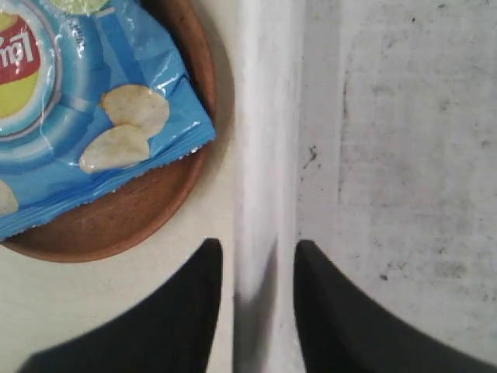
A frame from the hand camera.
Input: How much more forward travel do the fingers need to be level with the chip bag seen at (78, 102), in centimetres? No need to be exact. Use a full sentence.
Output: The forward distance from the fingertips along the tool axis to the chip bag seen at (78, 102) is 4 cm.
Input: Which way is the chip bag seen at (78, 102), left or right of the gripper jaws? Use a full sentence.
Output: The lateral correction needed for the chip bag seen at (78, 102) is to the left.
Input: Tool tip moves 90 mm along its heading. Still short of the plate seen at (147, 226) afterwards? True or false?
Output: false
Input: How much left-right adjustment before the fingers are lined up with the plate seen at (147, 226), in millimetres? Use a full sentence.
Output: The side-to-side move that centers the gripper on the plate seen at (147, 226) is 44 mm left.
